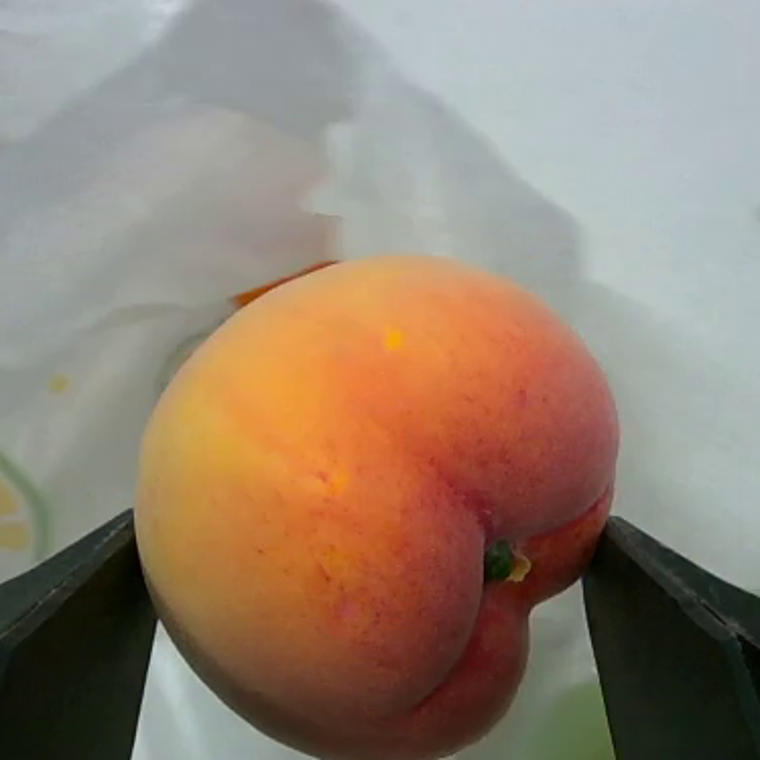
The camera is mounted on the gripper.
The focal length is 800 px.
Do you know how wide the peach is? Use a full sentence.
The peach measures 6.4 centimeters across.
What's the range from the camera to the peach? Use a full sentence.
From where the picture was taken, the peach is about 10.2 centimeters away.
